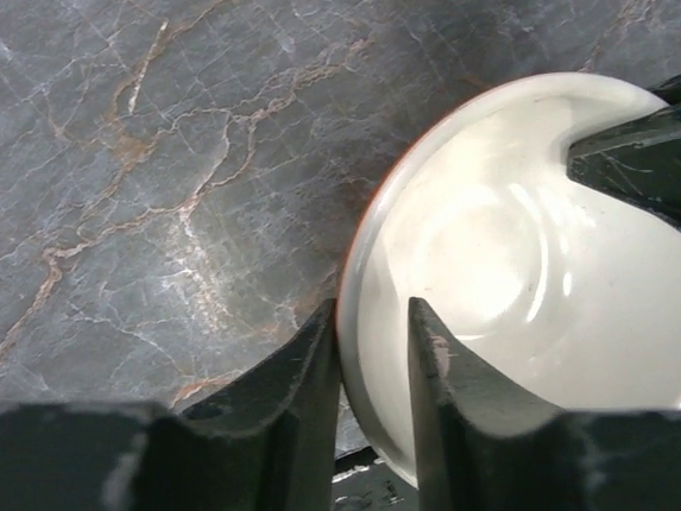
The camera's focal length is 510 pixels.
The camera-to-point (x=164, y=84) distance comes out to 18.0 cm.
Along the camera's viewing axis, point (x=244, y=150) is 18.4 cm out.
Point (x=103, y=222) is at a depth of 18.5 cm.
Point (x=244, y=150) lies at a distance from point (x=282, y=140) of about 1.4 cm.
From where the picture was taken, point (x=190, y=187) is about 18.5 cm away.
